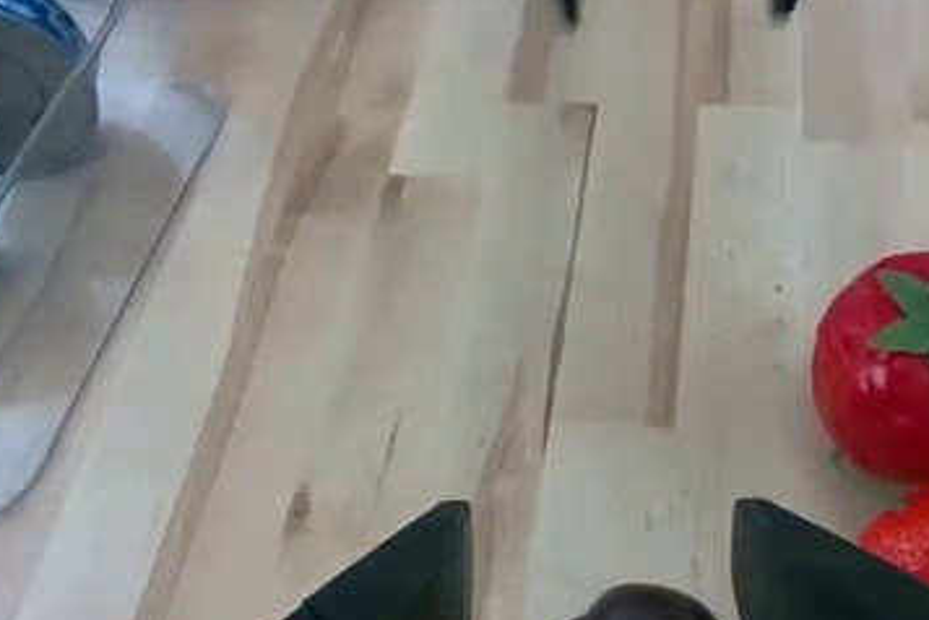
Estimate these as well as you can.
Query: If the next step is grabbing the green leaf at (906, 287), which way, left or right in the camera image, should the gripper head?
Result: Right
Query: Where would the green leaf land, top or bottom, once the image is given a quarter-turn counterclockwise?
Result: Top
